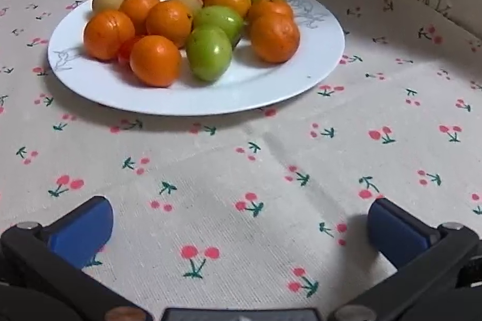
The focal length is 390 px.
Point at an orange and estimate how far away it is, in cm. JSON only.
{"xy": [156, 59], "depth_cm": 20.8}
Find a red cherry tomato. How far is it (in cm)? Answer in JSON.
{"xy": [127, 45], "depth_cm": 23.3}
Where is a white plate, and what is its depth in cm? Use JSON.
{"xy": [252, 83], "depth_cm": 22.2}
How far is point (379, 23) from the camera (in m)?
0.297
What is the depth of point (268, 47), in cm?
23.4
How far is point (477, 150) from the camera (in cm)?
18.5
